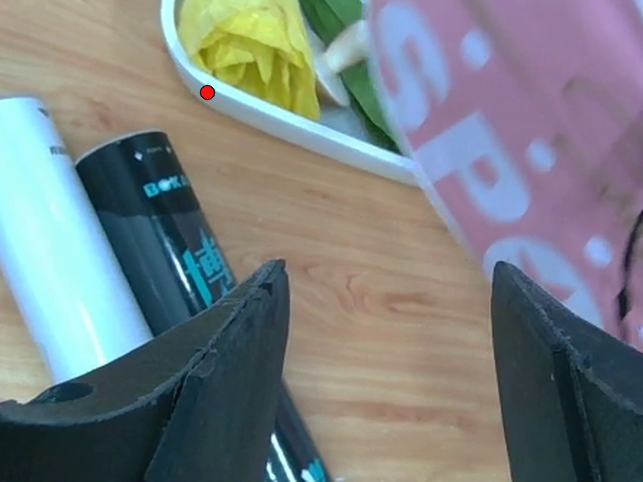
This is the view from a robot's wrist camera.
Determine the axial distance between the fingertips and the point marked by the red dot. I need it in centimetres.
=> Around 26.8 cm to go.
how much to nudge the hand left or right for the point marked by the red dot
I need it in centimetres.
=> Close to 13.9 cm to the left.
